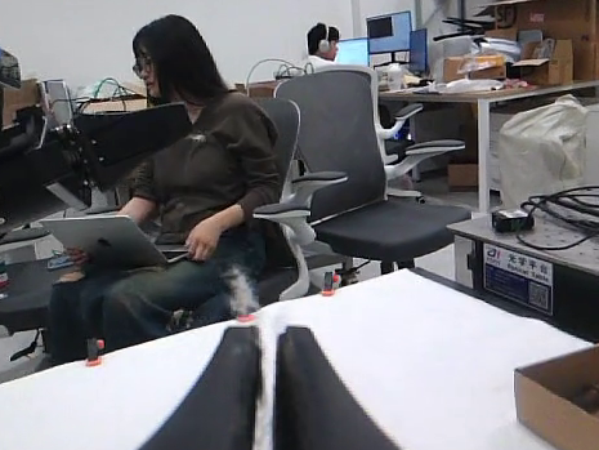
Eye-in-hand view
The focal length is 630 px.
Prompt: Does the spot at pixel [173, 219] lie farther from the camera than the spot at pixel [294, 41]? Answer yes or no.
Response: No

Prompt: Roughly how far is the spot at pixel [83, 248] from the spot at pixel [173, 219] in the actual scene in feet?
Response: About 1.1 ft, straight-line.

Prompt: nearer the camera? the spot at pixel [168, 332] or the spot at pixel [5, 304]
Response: That's the spot at pixel [168, 332].

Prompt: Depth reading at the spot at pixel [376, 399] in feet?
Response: 2.1 ft or so.

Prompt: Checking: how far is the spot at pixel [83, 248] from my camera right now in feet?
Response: Estimated at 5.4 ft.

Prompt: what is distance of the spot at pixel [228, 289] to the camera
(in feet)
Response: Depth: 5.6 ft.

